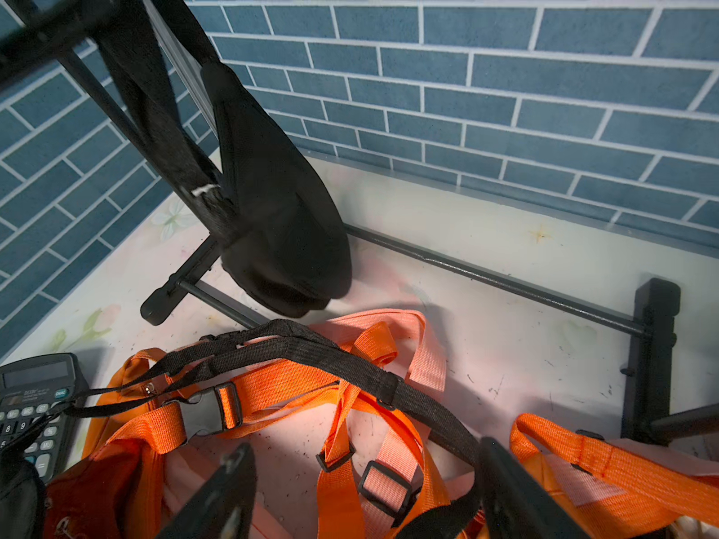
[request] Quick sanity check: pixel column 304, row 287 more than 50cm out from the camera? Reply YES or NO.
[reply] NO
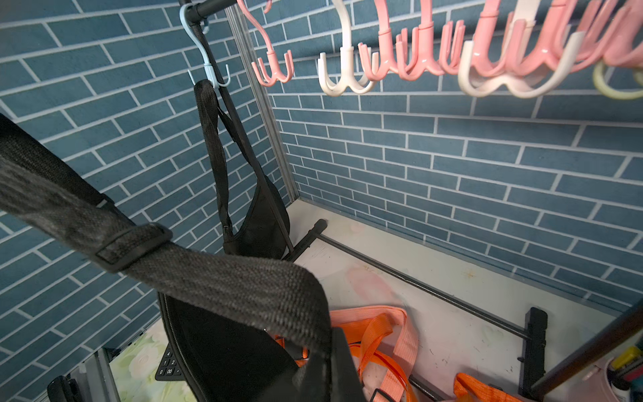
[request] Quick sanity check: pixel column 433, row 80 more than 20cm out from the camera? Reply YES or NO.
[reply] YES
